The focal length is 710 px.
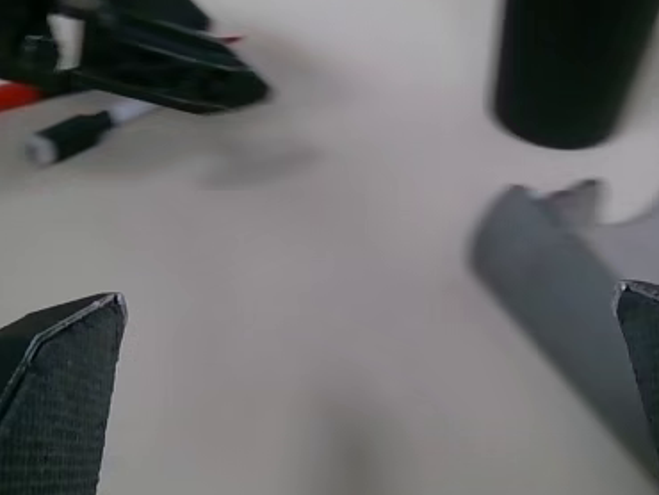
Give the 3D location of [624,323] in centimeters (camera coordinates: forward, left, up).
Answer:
(10.3, -4.3, -1.1)

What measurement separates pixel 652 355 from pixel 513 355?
0.414 ft

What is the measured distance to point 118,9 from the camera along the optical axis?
239 mm

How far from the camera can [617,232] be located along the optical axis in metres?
0.261

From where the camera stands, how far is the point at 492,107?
0.319m

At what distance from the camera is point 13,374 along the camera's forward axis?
0.220ft

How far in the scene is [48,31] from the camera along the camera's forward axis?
0.789 feet

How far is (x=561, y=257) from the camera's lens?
209 millimetres

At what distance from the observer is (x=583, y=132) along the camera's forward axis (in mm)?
293

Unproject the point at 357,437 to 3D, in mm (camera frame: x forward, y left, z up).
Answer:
(192, -8, -52)

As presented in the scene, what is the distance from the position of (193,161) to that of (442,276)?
0.114 metres

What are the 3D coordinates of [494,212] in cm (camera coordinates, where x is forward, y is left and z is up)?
(22.6, -5.2, 1.1)

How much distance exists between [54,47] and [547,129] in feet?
0.637

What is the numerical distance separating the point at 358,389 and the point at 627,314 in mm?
113

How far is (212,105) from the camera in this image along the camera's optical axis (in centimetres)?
26.7

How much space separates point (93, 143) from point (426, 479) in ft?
0.652

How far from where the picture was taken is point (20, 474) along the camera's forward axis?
0.211ft

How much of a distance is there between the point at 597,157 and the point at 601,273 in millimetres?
114
